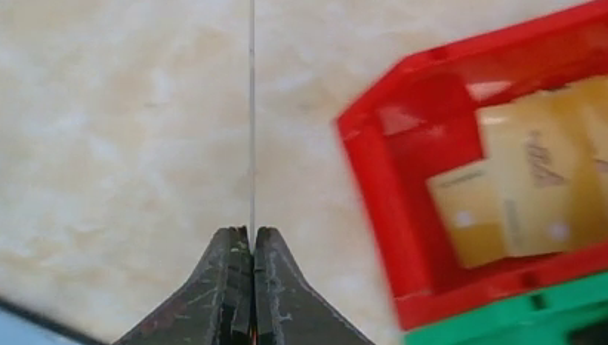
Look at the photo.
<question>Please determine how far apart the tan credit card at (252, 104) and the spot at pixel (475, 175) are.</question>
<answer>14 centimetres</answer>
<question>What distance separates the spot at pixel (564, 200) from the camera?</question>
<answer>35 centimetres</answer>
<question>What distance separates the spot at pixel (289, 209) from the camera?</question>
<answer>38 centimetres</answer>
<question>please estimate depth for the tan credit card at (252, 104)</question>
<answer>40 centimetres</answer>
